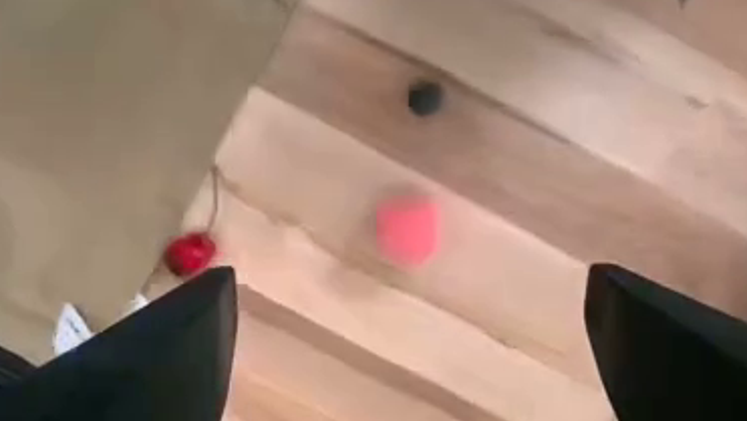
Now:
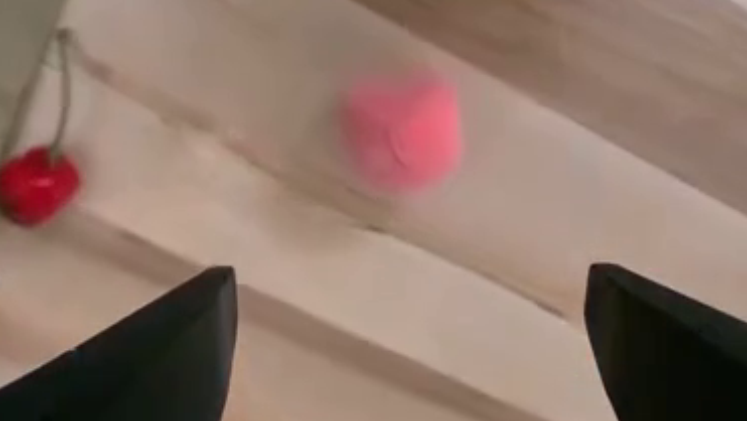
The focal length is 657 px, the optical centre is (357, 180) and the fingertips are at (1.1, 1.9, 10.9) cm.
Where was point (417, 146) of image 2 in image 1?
[418, 237]
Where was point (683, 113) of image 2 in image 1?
[577, 220]
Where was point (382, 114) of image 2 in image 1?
[398, 219]
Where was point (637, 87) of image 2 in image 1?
[548, 205]
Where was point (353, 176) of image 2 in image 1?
[380, 254]
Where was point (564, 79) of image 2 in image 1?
[505, 200]
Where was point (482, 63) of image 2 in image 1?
[456, 190]
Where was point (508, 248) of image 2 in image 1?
[474, 301]
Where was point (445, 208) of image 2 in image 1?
[436, 274]
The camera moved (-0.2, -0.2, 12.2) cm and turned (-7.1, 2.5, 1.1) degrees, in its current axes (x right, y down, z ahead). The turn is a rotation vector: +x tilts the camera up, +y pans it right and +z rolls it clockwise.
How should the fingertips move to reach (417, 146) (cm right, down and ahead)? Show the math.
Same point in image 1: (418, 237)
Lens distortion: small
With the camera's turn undone = (418, 237) rotated by (7.1, -2.5, -1.1) degrees = (389, 154)
Parallax in x = 389 - 417 = -28 px
Pixels from centre = 389 - 357 = 32 px
Depth = (focal length * move right - pixels from centre * move ahead) / parallax = (657 * (-0.2) - 32 * 12.2) / (-28) = (-131.4 - 390.4) / (-28) = -521.8 / (-28) = 18.6 cm
Right of the camera = (x - centre x) * depth / focal length = (417 - 357) * 18.6 / 657 = 1.7 cm
Down from the camera = (y - centre y) * depth / focal length = (146 - 180) * 18.6 / 657 = -1.0 cm
From the fingertips = (right, down, depth) - fingertips = (1.7, -1.0, 18.6) - (1.1, 1.9, 10.9) = (0.6, -2.9, 7.7) cm
Would the fingertips close on that exact spot? no
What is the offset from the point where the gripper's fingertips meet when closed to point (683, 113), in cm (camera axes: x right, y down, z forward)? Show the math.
Same point in image 1: (577, 220)
Lens distortion: small
With the camera's turn undone = (577, 220) rotated by (7.1, -2.5, -1.1) degrees = (546, 135)
Parallax in x = 546 - 683 = -137 px
Pixels from centre = 546 - 357 = 189 px
Depth = (focal length * move right - pixels from centre * move ahead) / parallax = (657 * (-0.2) - 189 * 12.2) / (-137) = (-131.4 - 2305.8) / (-137) = -2437.2 / (-137) = 17.8 cm
Right of the camera = (x - centre x) * depth / focal length = (683 - 357) * 17.8 / 657 = 8.8 cm
Down from the camera = (y - centre y) * depth / focal length = (113 - 180) * 17.8 / 657 = -1.8 cm
From the fingertips = (right, down, depth) - fingertips = (8.8, -1.8, 17.8) - (1.1, 1.9, 10.9) = (7.7, -3.7, 6.9) cm
Would the fingertips close on that exact spot? no
